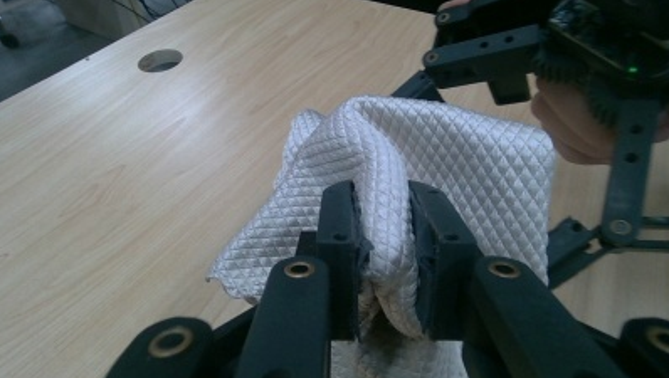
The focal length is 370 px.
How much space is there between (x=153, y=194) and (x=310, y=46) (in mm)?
251

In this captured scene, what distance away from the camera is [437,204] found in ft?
0.288

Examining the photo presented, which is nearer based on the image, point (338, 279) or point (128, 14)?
point (338, 279)

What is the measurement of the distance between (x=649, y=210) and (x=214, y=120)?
14.68 inches

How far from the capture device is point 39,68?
1462 millimetres

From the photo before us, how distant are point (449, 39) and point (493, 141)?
0.103 metres

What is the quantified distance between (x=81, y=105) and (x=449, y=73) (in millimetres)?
376

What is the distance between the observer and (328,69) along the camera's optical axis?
400mm

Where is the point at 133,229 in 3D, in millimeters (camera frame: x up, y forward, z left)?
(-30, 274, 150)

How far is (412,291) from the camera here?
0.084 meters

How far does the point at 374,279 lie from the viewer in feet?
0.275

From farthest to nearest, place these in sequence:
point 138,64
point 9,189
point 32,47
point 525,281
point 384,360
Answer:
point 32,47, point 138,64, point 9,189, point 384,360, point 525,281

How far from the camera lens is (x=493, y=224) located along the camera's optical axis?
0.311 feet

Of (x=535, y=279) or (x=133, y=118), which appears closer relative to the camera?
(x=535, y=279)

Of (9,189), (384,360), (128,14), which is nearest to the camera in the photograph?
(384,360)

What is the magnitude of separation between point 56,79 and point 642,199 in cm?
51.4

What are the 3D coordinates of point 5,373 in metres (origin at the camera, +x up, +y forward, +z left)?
(-0.106, 0.213, 0.189)

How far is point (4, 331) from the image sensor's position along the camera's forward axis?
0.228 meters

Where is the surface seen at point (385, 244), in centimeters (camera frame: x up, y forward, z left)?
(-1.3, 8.3, -1.2)

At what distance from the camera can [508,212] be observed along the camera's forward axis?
9.2 centimetres

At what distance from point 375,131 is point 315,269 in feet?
0.163

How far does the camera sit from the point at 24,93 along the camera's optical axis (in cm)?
39.1
